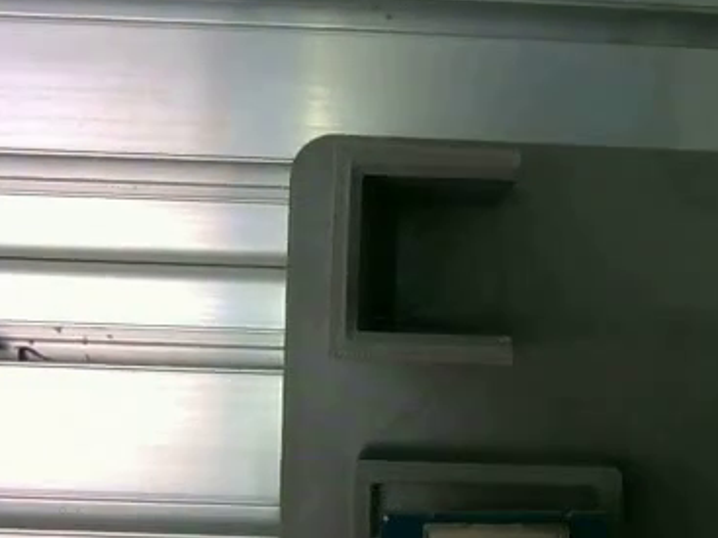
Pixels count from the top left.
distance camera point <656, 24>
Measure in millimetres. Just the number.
178
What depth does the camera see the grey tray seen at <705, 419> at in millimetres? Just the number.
168
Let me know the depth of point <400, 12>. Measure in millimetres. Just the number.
184
